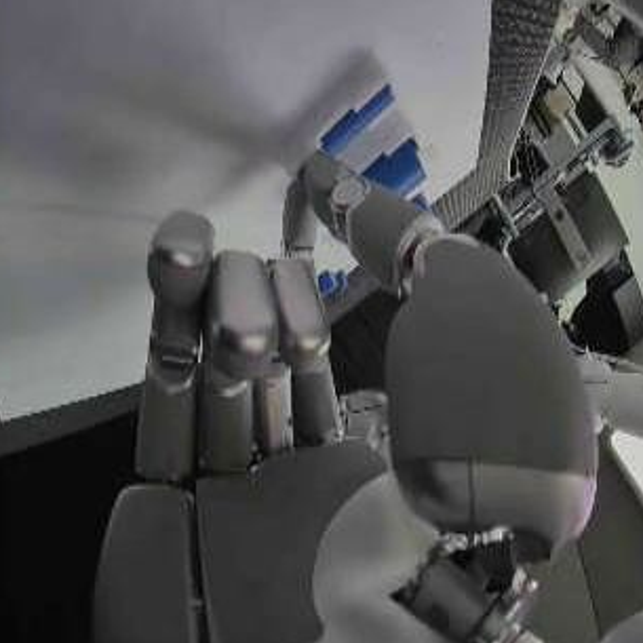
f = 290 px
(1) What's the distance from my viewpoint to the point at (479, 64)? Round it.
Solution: I'd estimate 12 cm.
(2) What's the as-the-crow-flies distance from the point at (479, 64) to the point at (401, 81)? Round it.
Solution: The distance is about 7 cm.
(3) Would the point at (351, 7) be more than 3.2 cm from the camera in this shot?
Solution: yes
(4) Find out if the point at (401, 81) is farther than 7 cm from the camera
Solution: yes
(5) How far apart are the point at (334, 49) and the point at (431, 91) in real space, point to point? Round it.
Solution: 8 cm or so.
